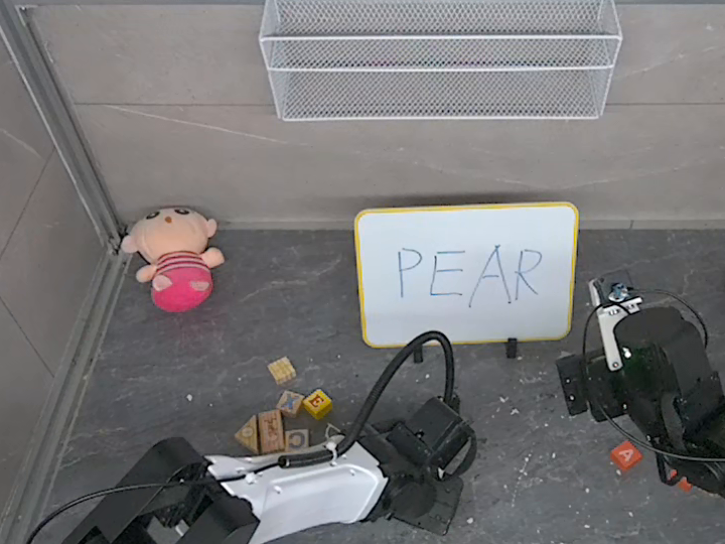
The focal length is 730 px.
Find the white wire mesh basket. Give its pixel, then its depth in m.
(316, 68), 0.956 m
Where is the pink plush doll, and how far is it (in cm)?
(173, 245), 111.6 cm
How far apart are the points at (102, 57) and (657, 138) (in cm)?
82.3
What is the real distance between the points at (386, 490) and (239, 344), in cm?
51.2
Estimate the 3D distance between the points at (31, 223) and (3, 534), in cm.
41.7
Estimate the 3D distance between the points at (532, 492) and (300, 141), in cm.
62.3
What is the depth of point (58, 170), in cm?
111.2
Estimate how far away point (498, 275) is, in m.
1.017
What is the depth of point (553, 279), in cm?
101.9
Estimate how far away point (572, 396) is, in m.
0.752
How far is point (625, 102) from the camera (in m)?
1.081
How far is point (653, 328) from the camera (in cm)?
61.3
